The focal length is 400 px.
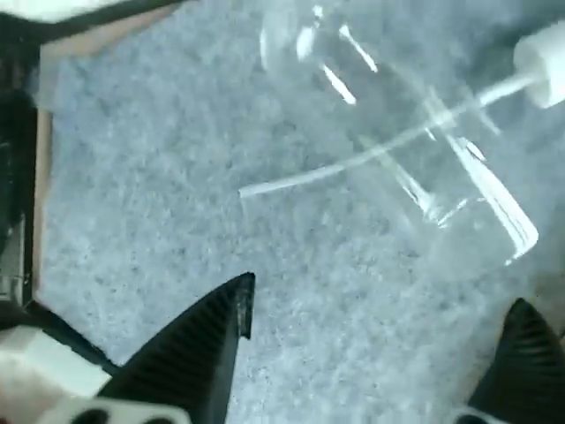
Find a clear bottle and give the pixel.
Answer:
(415,142)

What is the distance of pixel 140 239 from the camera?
151mm

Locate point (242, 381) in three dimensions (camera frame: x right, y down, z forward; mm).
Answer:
(-22, 77, 181)

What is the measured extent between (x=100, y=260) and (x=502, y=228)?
159 millimetres

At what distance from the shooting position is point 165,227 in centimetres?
15.0

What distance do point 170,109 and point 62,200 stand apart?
5.2 centimetres

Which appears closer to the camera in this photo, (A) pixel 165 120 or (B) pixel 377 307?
(A) pixel 165 120

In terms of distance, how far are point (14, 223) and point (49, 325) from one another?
0.153 feet

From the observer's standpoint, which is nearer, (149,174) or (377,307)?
(149,174)

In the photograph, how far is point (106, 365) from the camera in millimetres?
171

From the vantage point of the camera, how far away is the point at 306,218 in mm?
154

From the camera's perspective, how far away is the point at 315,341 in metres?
0.177

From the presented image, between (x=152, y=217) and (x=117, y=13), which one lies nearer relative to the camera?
(x=117, y=13)

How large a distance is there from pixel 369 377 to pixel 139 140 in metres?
0.144

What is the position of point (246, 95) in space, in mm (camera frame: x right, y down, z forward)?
(-15, -40, 135)

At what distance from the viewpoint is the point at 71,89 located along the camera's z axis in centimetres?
13.0

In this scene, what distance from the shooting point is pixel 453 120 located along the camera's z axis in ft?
0.472

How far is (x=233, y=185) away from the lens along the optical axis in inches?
5.77
